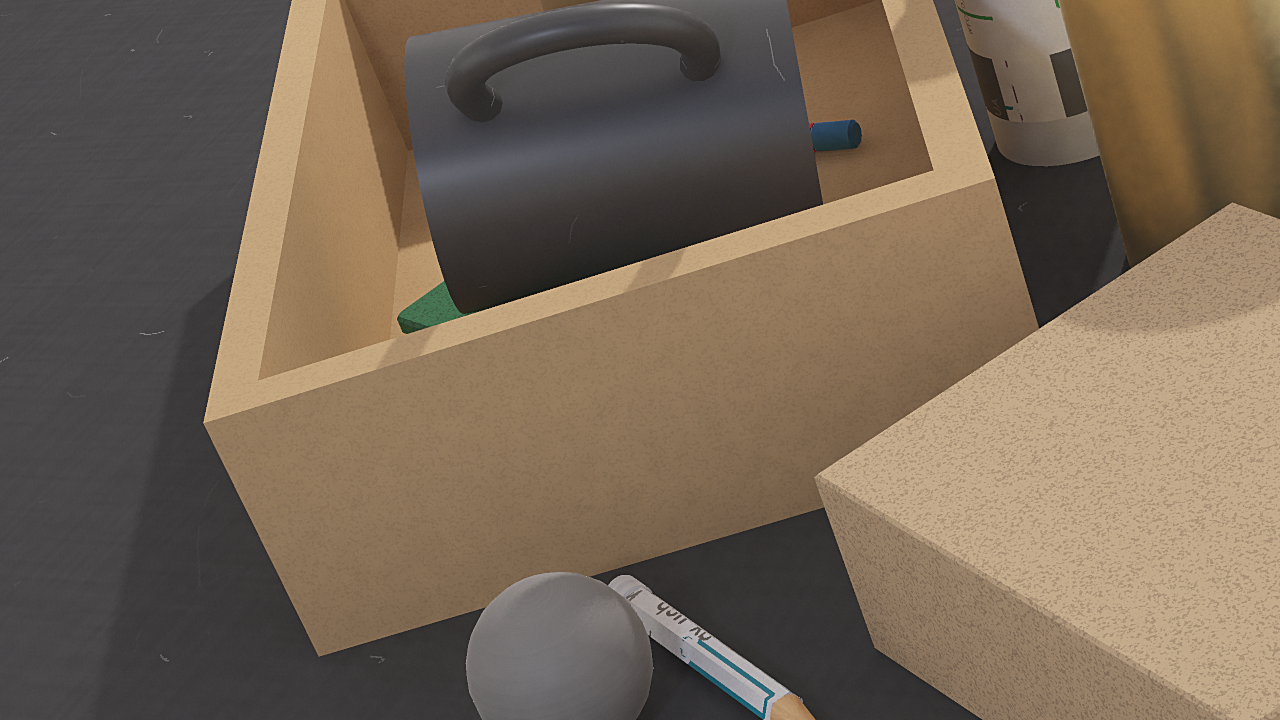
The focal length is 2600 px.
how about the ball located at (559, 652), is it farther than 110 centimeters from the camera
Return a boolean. false
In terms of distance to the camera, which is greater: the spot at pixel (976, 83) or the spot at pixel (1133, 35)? the spot at pixel (976, 83)
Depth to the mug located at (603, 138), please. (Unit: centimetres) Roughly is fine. 66 centimeters
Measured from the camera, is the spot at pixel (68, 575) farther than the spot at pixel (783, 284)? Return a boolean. true
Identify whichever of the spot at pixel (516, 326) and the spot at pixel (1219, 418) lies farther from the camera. the spot at pixel (516, 326)
